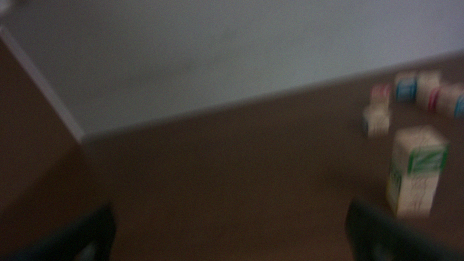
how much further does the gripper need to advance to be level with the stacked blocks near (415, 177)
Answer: Approx. 11.3 cm.
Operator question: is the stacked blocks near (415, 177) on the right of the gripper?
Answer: Yes
